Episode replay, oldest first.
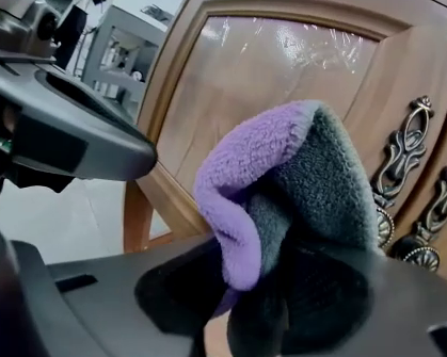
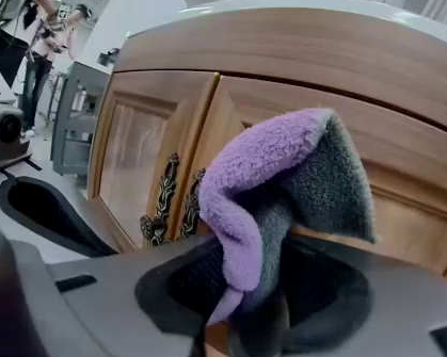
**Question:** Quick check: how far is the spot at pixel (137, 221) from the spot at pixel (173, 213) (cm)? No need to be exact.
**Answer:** 9 cm.

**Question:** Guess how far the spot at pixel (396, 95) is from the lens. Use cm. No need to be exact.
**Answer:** 5 cm.

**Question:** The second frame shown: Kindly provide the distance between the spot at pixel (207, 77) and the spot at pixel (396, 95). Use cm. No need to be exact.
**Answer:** 14 cm.

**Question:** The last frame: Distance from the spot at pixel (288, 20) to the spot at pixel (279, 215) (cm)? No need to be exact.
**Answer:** 14 cm.

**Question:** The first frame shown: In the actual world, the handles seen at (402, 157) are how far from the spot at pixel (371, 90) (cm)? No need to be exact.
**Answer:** 4 cm.

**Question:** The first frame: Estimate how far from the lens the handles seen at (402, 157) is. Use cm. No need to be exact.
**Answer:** 5 cm.

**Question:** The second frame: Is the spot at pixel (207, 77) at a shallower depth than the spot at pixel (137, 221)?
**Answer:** Yes.

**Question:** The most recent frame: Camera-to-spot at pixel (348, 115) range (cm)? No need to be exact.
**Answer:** 7 cm.

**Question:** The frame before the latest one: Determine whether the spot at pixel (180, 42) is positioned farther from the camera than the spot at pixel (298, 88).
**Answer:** Yes.

